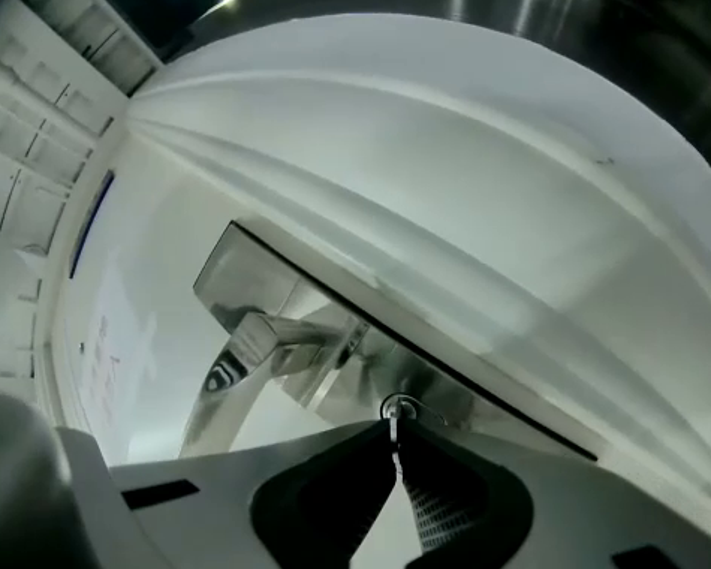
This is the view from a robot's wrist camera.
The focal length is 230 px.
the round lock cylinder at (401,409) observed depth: 112 mm.
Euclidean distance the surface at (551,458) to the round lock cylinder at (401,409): 106 mm.
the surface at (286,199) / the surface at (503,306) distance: 136 mm.
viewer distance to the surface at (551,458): 83 mm.
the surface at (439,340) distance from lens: 117 mm.
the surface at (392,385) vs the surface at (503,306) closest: The surface at (503,306).
